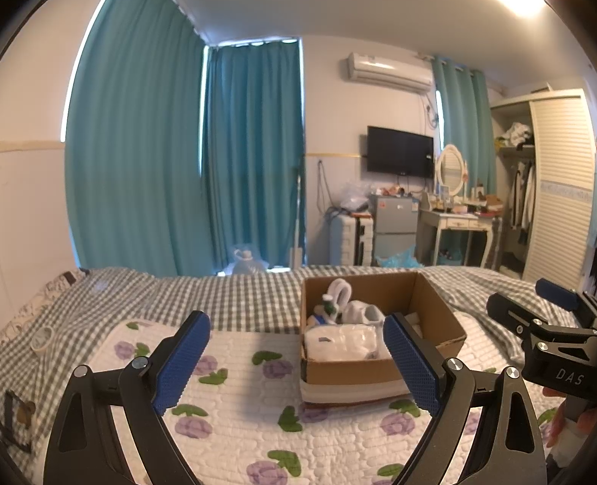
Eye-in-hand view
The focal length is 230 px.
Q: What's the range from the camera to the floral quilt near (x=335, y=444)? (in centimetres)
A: About 19.5 centimetres.
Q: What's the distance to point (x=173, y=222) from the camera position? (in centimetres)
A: Somewhere near 135.8 centimetres.
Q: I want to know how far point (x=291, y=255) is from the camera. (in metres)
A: About 2.037 metres from the camera.
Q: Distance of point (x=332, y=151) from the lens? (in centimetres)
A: I'd say 190.9 centimetres.
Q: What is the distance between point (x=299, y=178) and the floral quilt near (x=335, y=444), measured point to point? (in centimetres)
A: They're about 199.8 centimetres apart.
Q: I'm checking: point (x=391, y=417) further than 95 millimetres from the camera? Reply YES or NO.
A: YES
